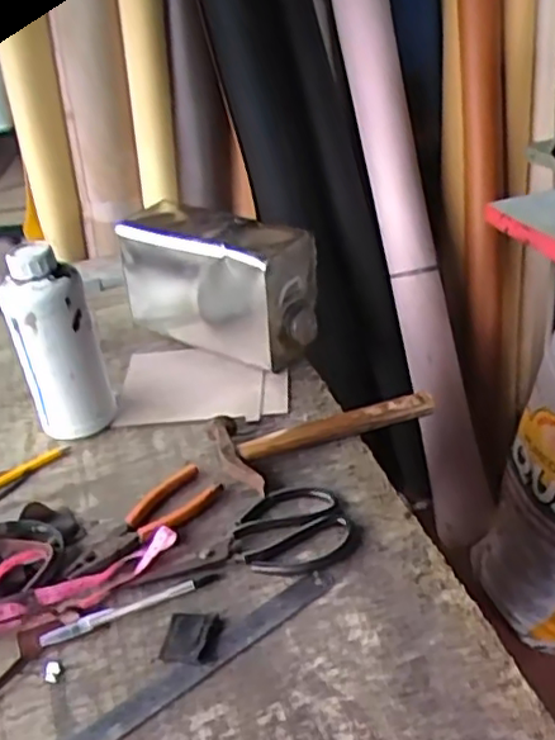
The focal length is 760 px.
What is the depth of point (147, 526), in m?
0.710
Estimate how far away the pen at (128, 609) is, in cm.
63.8
